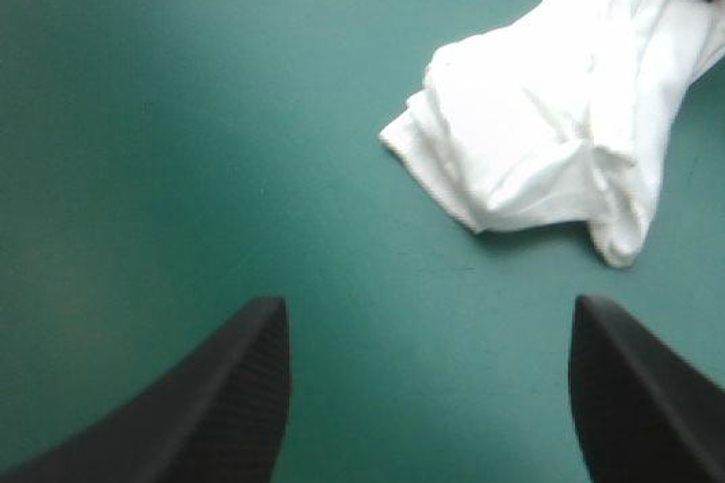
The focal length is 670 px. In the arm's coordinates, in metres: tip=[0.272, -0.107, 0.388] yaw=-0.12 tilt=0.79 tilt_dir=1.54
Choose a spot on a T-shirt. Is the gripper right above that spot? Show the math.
T-shirt: pixel (555, 131)
Spot straight below the gripper: (482, 429)
Gap right in the picture ≈ 0.061 m
Gap up in the picture ≈ 0.185 m
Picture right, in the arm's axes = (cos(yaw), sin(yaw)) = (cos(-0.12), sin(-0.12)) = (0.993, -0.120)
Picture up, in the arm's axes = (-sin(yaw), cos(yaw)) = (0.120, 0.993)
Move = gap right × picture right + gap up × picture up = 0.061 × (0.993, -0.120) + 0.185 × (0.120, 0.993) = (0.083, 0.176) m
New position = tip + move = (0.272, -0.107) + (0.083, 0.176) = (0.355, 0.069) m
Distance to move = √(0.083² + 0.176²) = 0.195 m
Lined up (within 0.02 m)? 0.195 ≥ 0.02, so no
